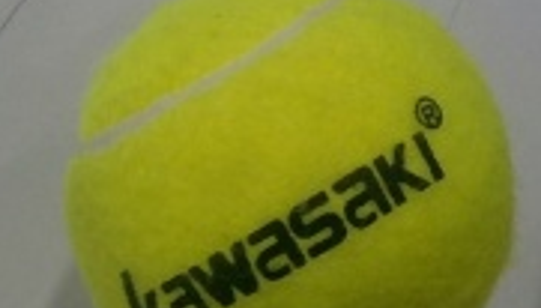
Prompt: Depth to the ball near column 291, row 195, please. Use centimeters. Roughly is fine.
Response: Close to 7 cm.

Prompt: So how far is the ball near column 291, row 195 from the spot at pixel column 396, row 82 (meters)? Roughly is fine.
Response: ~0.02 m

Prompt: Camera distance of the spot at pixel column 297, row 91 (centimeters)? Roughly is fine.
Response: Roughly 7 cm.

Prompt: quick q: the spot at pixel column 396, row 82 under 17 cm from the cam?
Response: Yes

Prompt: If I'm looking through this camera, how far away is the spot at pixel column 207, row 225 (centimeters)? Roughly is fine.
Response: Looks like 7 cm.

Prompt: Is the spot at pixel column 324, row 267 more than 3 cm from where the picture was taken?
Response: Yes

